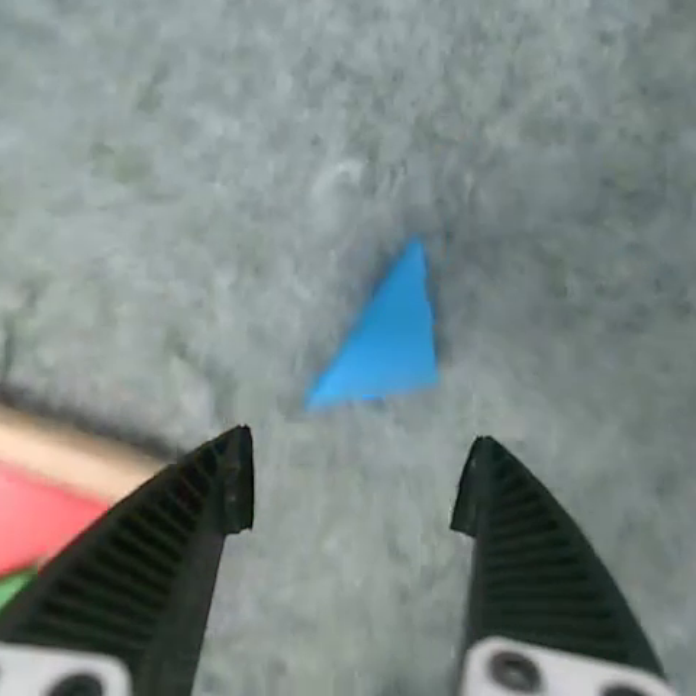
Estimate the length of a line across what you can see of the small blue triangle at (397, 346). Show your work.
True span ≈ 2.4 cm
Edge pixels: (355, 319), (437, 371)
Span in pixels = sqrt((437 - 355)^2 + (371 - 319)^2) = 97 px
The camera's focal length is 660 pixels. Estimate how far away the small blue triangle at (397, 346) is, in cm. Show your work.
Depth = focal length * true span / span in pixels = 660 * 2.4 / 97 = 16.3 cm
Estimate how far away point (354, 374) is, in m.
0.161
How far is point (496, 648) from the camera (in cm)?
7.4
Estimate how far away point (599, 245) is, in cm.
16.3
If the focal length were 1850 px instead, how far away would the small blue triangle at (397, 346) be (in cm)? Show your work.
Depth = focal length * true span / span in pixels = 1850 * 2.4 / 97 = 45.8 cm
